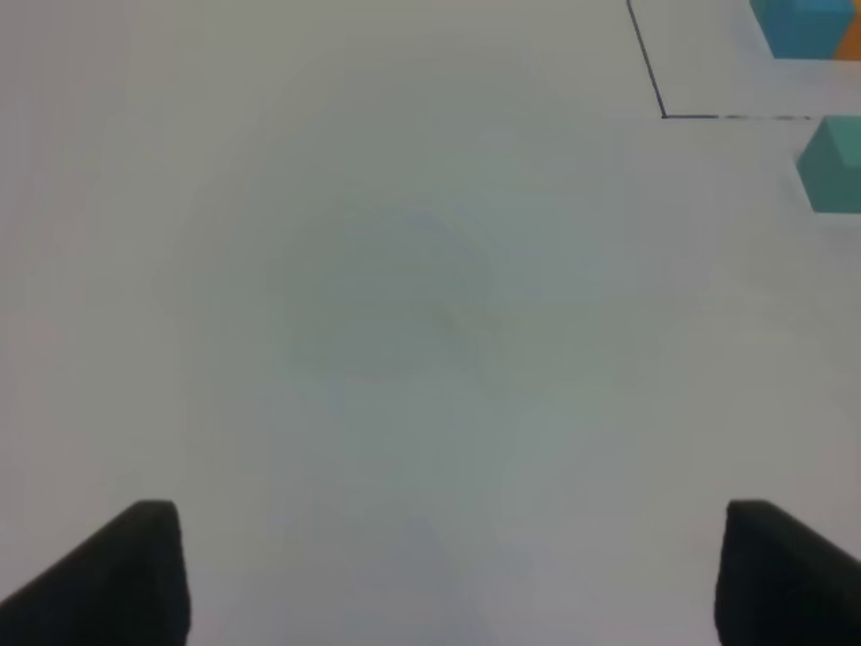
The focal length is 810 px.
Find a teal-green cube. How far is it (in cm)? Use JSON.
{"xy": [829, 164], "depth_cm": 47.9}
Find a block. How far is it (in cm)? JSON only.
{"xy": [799, 27], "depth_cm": 55.5}
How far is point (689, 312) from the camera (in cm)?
43.7
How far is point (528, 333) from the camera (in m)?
0.421
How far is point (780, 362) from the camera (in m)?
0.423
